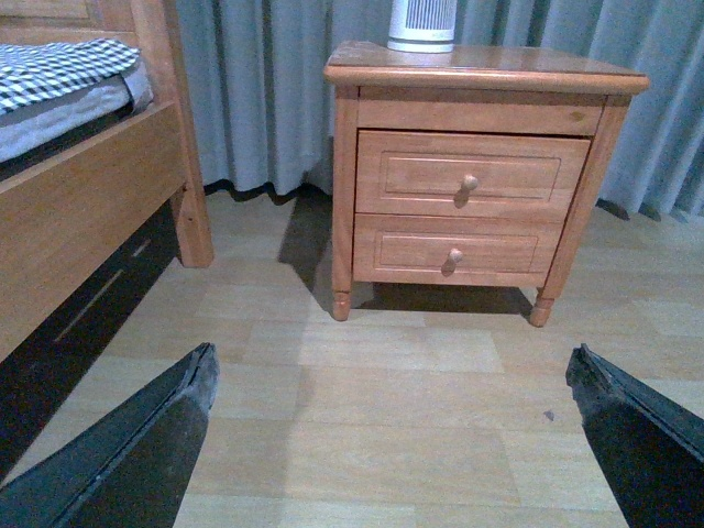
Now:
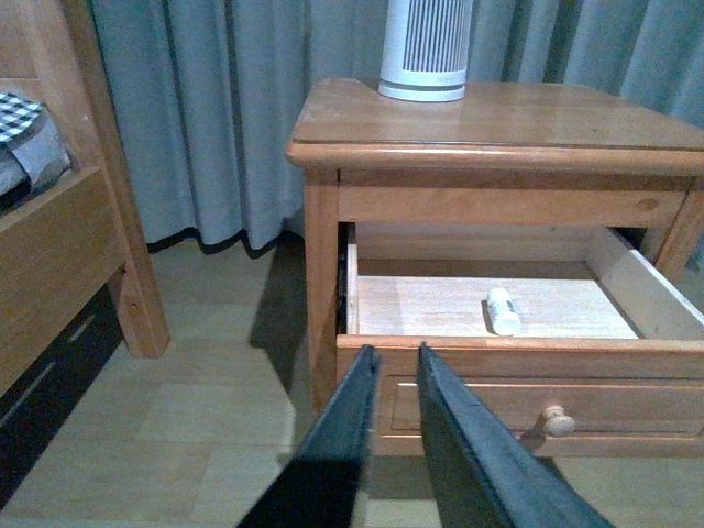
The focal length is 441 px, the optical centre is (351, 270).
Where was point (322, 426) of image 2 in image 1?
on the gripper
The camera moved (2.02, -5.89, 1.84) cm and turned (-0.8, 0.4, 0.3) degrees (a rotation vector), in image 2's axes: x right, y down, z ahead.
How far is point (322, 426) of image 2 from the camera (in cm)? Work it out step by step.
Match in image 1: it moves with the camera, so can't triangulate
Depth by eye ≈ 7.2 cm
